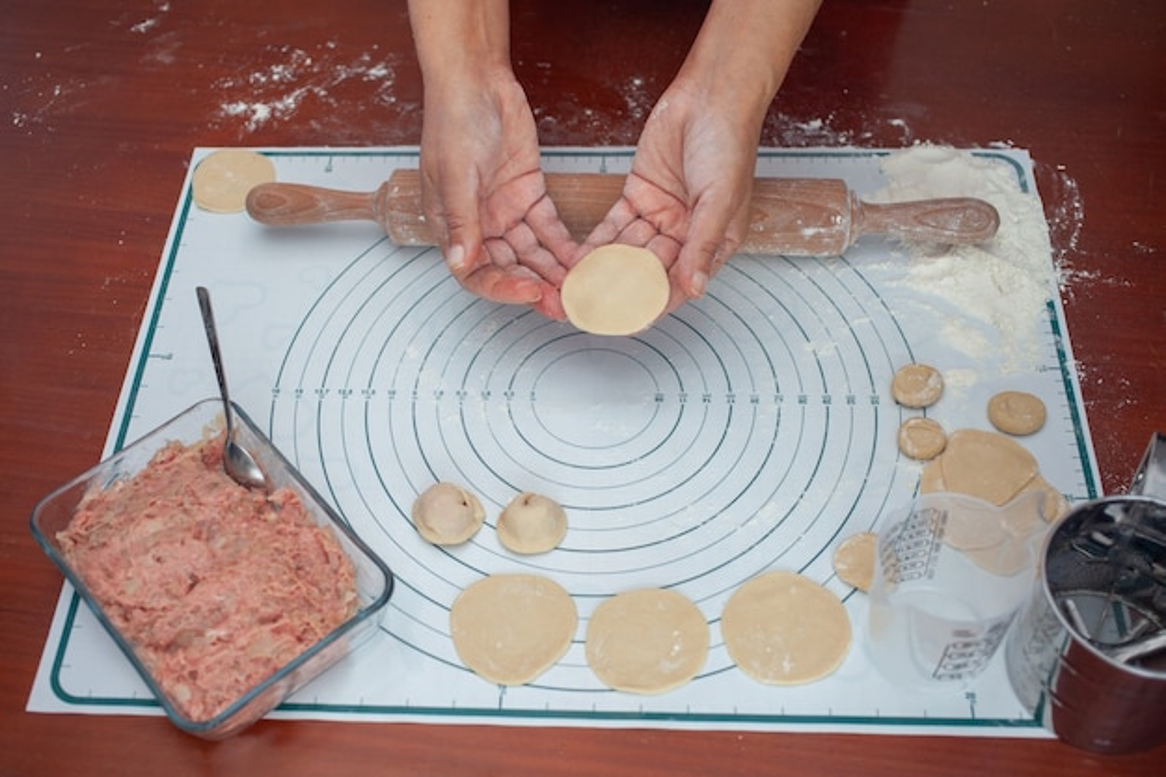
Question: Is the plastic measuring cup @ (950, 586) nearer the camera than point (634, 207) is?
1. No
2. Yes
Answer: 2

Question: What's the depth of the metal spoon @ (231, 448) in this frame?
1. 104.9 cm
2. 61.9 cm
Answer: 1

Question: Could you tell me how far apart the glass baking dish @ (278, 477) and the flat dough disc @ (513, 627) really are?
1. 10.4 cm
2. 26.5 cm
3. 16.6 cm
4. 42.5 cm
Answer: 3

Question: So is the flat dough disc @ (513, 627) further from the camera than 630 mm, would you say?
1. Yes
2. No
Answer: 1

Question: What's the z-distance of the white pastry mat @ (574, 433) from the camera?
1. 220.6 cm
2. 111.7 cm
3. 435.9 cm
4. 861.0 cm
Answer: 2

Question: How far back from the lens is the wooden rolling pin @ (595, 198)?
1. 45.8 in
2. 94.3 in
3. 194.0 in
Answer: 1

